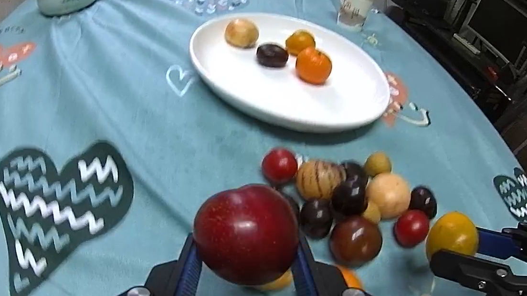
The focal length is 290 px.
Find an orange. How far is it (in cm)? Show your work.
Pixel: (312, 64)
Edges: (296, 57), (329, 75)
Apparent size = sqrt((329 - 296)^2 + (75 - 57)^2) = 38 px
Real size: about 4.6 cm
Distance from the camera = focal length * real size / apparent size = 290 * 4.6 / 38 = 35.1 cm
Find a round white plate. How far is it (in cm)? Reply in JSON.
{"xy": [354, 96], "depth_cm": 35.5}
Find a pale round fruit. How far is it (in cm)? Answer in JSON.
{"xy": [386, 190], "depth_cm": 23.7}
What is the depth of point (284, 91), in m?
0.34
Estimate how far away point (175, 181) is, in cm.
24.1
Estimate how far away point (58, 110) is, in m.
0.27
